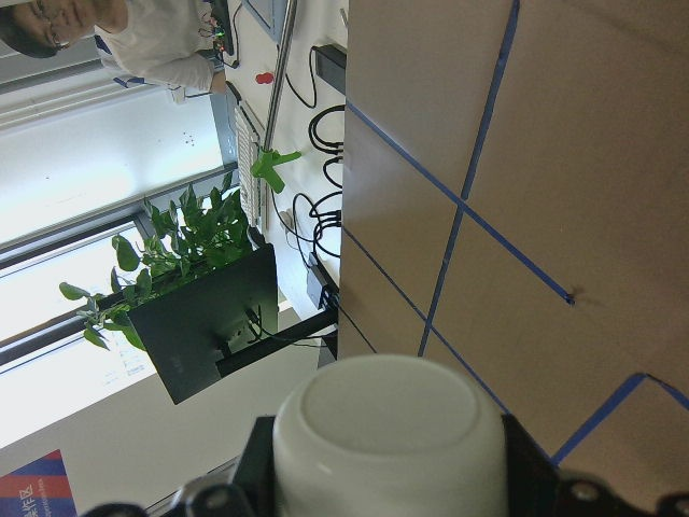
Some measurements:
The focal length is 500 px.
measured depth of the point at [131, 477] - 2285 millimeters
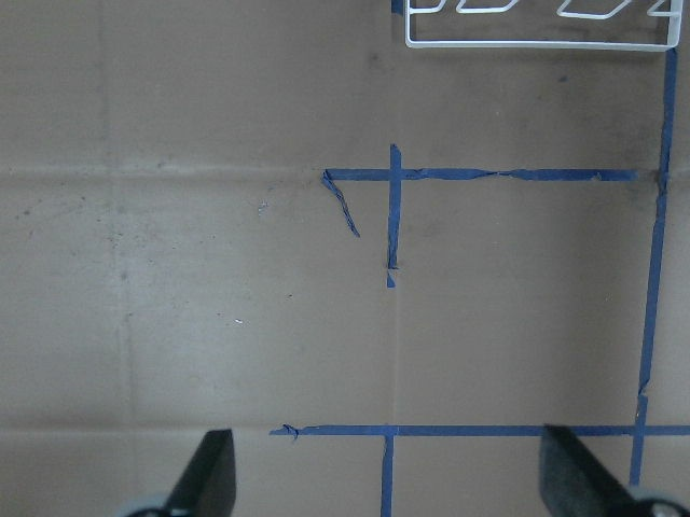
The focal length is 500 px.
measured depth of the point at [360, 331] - 462 millimeters
